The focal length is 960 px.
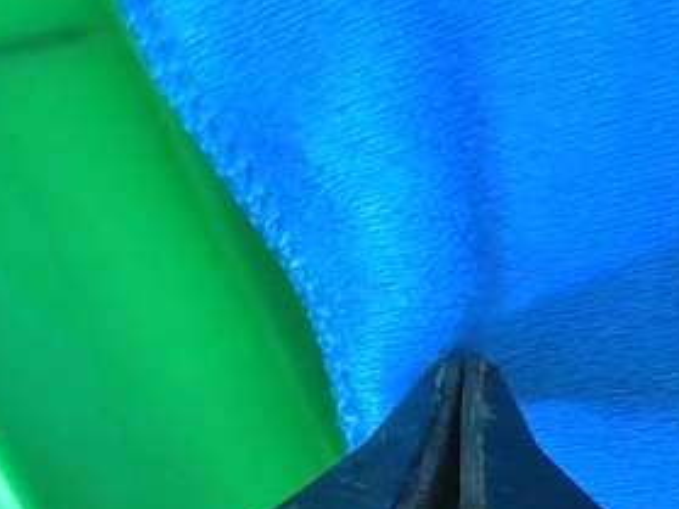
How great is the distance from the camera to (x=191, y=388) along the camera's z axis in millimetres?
164

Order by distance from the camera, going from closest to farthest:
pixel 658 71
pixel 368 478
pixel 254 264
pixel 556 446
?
pixel 368 478 → pixel 658 71 → pixel 556 446 → pixel 254 264

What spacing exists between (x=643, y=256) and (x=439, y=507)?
6.1 centimetres

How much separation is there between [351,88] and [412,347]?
0.041 m

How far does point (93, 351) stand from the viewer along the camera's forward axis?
0.500ft

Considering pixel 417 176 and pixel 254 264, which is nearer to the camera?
pixel 417 176

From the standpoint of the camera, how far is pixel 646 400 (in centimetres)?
14.0

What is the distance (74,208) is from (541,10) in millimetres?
78

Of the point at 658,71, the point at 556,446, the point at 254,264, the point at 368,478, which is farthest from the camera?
the point at 254,264

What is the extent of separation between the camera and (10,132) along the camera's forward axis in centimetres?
15.2

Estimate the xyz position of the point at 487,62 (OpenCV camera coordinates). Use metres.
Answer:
(0.021, -0.027, 0.134)

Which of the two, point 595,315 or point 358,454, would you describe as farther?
point 595,315

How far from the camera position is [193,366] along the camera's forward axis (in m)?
0.165

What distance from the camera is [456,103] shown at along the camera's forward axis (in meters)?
0.136

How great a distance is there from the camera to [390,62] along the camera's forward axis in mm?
136

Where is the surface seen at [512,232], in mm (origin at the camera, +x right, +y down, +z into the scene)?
(26, -3, 140)

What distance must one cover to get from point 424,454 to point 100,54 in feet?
0.320

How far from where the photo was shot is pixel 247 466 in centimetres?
16.7

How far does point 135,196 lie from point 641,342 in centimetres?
8.6

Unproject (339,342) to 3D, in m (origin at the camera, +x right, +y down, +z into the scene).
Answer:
(0.000, 0.014, 0.157)

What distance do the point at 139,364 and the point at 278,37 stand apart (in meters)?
0.056

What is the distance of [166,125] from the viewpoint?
0.575 feet

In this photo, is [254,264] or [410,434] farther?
[254,264]
